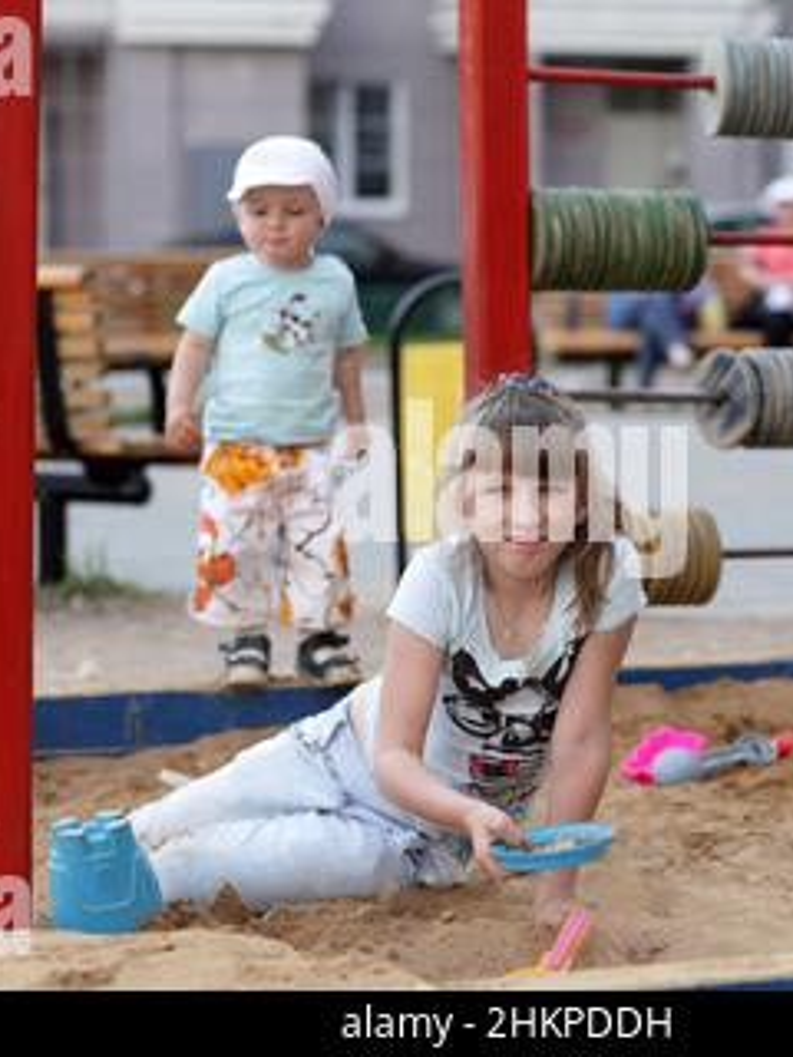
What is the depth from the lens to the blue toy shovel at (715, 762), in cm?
854.6
